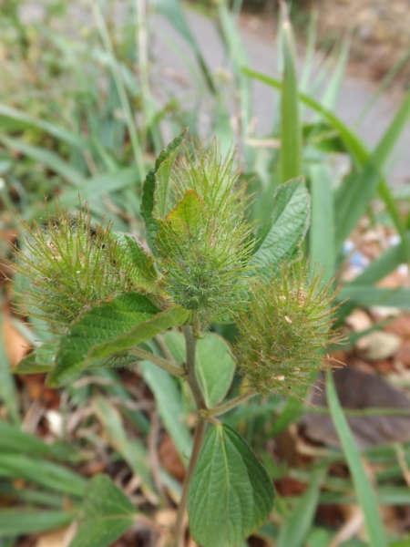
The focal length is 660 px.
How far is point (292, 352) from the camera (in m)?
0.126
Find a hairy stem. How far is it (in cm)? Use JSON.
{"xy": [199, 428], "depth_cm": 15.2}
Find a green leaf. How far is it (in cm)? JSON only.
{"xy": [110, 333], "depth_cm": 11.7}
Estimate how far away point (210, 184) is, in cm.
13.1
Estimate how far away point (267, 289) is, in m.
0.129
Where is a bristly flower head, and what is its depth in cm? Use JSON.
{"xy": [205, 234], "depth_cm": 12.3}
